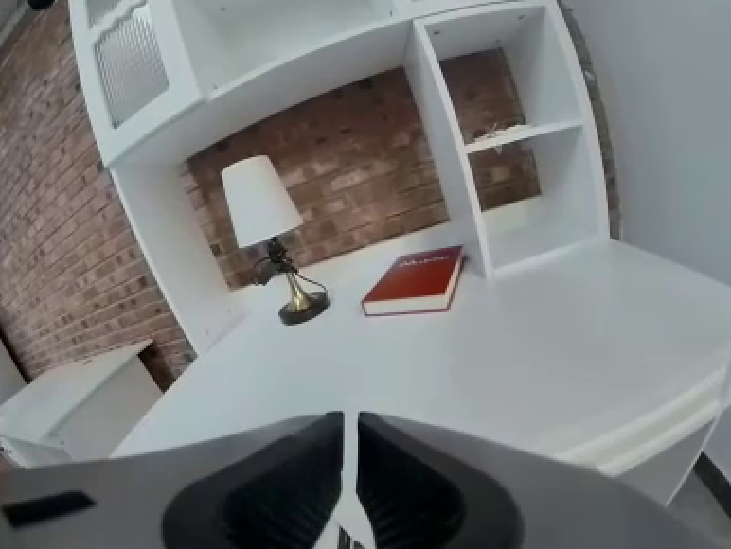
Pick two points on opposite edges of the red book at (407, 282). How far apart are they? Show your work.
True span ≈ 17.4 cm
Endpoints: (373, 286), (456, 278)
Apparent span = √((456 - 373)² + (286 - 278)²) = 83 px
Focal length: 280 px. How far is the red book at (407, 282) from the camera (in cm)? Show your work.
Depth = focal length × true span / apparent span = 280 × 17.4 / 83 = 58.7 cm
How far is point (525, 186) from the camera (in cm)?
75.0
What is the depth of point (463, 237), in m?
0.657
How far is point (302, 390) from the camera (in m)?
0.423
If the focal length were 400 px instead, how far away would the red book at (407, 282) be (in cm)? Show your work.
Depth = focal length × true span / apparent span = 400 × 17.4 / 83 = 83.9 cm
